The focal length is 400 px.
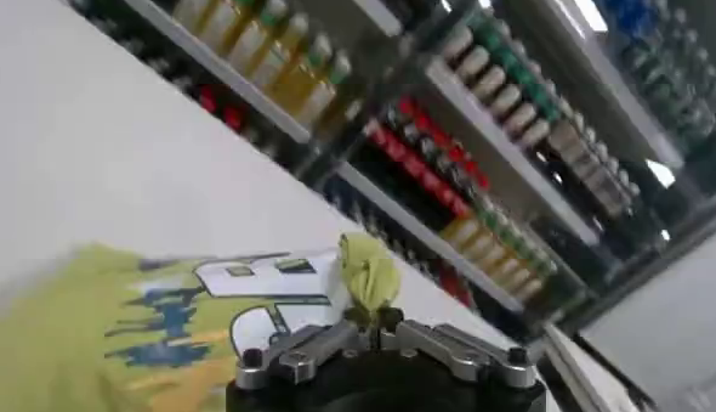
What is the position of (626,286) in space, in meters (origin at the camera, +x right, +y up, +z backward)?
(1.474, -0.440, -2.207)

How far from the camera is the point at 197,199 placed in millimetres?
372

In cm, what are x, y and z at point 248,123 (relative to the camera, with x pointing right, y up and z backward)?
(-33.1, 24.8, -120.4)

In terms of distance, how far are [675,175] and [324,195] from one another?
116.9 cm

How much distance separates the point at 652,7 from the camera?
3.706ft

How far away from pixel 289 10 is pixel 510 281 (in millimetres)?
1111

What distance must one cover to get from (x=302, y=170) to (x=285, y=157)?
215mm

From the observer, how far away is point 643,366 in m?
2.47

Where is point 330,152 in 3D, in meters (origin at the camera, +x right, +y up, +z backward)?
(-0.070, 0.135, -1.022)

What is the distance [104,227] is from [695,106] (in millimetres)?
1602

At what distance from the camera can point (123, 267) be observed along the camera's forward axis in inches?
10.11

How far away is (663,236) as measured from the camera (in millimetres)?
1267

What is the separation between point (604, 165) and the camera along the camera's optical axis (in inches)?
50.57

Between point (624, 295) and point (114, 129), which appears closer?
point (114, 129)

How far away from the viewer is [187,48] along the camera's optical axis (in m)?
0.95

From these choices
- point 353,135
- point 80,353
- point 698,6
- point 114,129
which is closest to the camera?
point 80,353

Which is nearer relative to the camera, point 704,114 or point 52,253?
point 52,253

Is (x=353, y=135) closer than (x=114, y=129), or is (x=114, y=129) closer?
(x=114, y=129)

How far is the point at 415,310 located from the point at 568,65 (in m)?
1.11

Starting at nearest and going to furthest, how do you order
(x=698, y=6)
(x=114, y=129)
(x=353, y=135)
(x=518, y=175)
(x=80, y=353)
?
(x=80, y=353), (x=114, y=129), (x=353, y=135), (x=698, y=6), (x=518, y=175)

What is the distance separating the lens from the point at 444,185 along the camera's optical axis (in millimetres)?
1222

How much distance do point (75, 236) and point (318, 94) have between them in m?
0.87

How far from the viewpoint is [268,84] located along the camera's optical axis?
3.373 feet
